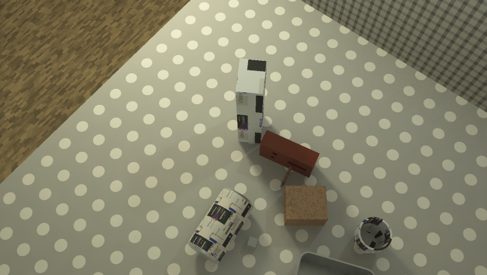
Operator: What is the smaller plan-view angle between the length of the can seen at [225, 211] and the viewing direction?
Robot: 33°
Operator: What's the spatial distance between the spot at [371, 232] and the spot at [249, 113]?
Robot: 315 mm
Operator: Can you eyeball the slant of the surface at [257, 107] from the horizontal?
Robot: 90°
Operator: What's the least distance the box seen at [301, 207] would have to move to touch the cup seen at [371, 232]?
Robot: 52 mm
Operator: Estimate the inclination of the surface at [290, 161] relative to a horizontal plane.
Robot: 88°
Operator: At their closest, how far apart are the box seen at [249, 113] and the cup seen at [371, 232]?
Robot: 244 mm
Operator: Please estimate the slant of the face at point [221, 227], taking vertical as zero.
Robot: 75°
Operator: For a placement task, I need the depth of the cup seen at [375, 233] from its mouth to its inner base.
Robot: 68 mm
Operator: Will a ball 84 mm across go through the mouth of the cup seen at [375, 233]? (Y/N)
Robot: N
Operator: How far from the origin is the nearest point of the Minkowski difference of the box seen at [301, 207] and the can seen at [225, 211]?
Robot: 58 mm
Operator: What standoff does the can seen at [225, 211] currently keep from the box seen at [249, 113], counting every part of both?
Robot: 111 mm
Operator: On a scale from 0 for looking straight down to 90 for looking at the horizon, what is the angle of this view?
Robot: 23°
